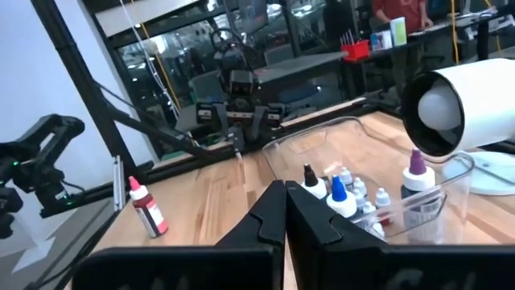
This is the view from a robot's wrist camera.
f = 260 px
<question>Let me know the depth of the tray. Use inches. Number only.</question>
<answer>24.4</answer>
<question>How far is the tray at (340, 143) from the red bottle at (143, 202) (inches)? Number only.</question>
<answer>17.3</answer>
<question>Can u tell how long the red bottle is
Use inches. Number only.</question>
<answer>4.7</answer>
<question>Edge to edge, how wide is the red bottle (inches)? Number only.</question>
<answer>1.4</answer>
